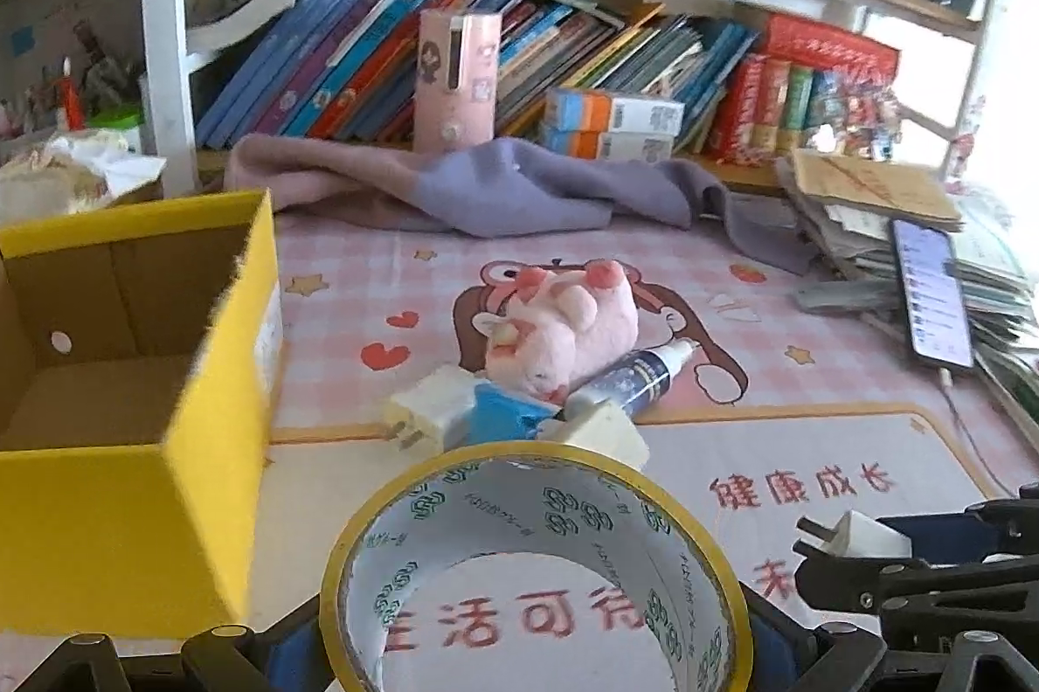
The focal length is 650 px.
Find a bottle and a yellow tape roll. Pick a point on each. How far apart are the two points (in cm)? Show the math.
Bottle: pixel (633, 380), depth ≈ 38.5 cm
Yellow tape roll: pixel (546, 498), depth ≈ 15.0 cm
Gap across the image ≈ 7.3 cm
Depth gap = 38.5 − 15.0 = 23.5 cm
Distance = √(gap across the image² + depth gap²) = √(7.3² + 23.5²) = 24.6 cm
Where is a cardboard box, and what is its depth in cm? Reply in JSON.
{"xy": [134, 462], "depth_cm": 18.6}
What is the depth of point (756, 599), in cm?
12.2
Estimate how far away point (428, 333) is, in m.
0.457
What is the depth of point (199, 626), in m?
0.253
